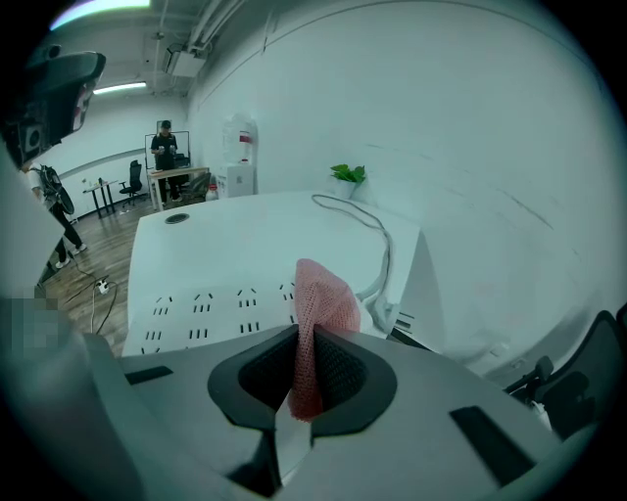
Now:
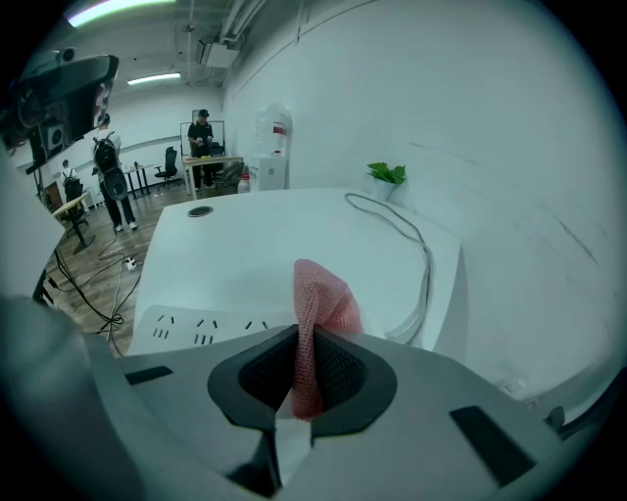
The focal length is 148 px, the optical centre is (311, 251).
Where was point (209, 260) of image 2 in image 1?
[194, 258]
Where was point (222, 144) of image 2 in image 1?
[188, 155]
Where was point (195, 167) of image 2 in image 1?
[161, 180]
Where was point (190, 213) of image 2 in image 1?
[167, 221]
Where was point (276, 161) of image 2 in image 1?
[244, 170]
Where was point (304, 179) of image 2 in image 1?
[270, 185]
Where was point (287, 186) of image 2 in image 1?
[256, 192]
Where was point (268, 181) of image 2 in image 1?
[237, 189]
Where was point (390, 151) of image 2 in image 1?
[349, 153]
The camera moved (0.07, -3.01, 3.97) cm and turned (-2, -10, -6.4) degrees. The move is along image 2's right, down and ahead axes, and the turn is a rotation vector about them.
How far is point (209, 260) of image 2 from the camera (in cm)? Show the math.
Match in image 1: (194, 258)
Lens distortion: too large to triangulate
Estimated depth: about 20.0 cm
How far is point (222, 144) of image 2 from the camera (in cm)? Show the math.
Match in image 1: (188, 155)
Lens distortion: too large to triangulate
Estimated depth: about 349.4 cm
